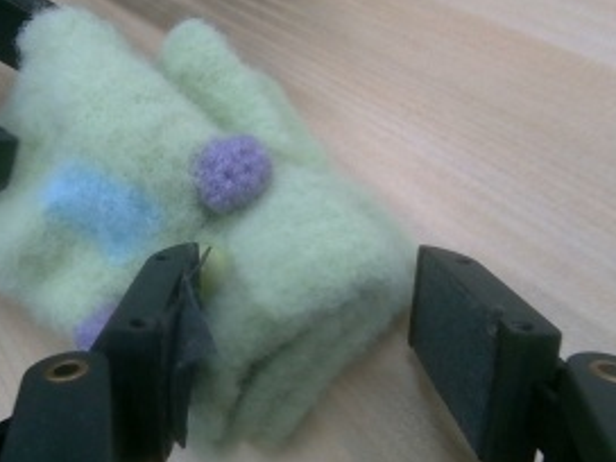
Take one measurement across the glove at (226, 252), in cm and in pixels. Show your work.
Real size ≈ 10.9 cm
Edge pixels: (13, 88), (356, 352)
Apparent size = √((356 − 13)² + (352 − 88)²) = 433 px
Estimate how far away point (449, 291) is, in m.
0.082
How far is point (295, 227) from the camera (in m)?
0.104
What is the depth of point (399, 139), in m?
0.141
